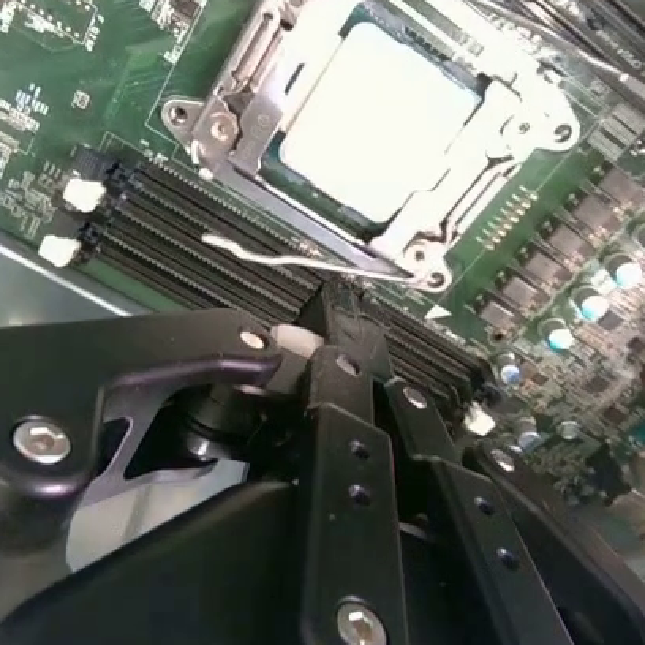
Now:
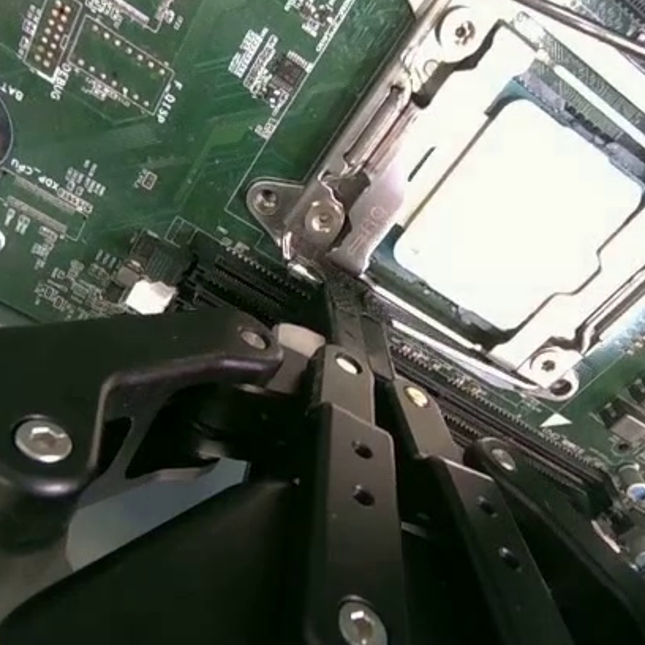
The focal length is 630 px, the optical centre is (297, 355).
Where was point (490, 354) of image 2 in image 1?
[370, 247]
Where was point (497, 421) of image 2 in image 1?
[387, 312]
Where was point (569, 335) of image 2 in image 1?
[435, 231]
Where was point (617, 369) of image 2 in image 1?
[482, 263]
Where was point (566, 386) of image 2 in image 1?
[441, 279]
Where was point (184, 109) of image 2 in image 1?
[106, 39]
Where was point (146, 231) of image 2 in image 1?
[83, 144]
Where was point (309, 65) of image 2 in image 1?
[202, 1]
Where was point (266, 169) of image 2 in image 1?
[175, 89]
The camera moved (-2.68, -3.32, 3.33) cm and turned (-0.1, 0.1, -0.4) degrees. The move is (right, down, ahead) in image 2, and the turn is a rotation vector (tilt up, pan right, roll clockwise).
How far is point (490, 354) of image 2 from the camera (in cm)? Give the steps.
Match in image 1: (370, 247)
Lens distortion: small
With the camera's turn undone = (370, 247) rotated by (0.1, -0.1, 0.4) degrees = (370, 246)
Disparity in x = 370 − 490 = -120 px
Pixels from centre = 370 − 297 = 73 px
Depth = (focal length × move right − pixels from centre × move ahead) / disparity = (630 × (-2.68) − 73 × 3.33) / (-120) = (-1688.4 − 243.09) / (-120) = -1931.49 / (-120) = 16.1 cm
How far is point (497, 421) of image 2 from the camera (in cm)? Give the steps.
Match in image 1: (387, 312)
Lens distortion: small
With the camera's turn undone = (387, 312) rotated by (0.1, -0.1, 0.4) degrees = (386, 312)
Disparity in x = 386 − 497 = -111 px
Pixels from centre = 386 − 297 = 89 px
Depth = (focal length × move right − pixels from centre × move ahead) / disparity = (630 × (-2.68) − 89 × 3.33) / (-111) = (-1688.4 − 296.37) / (-111) = -1984.77 / (-111) = 17.9 cm
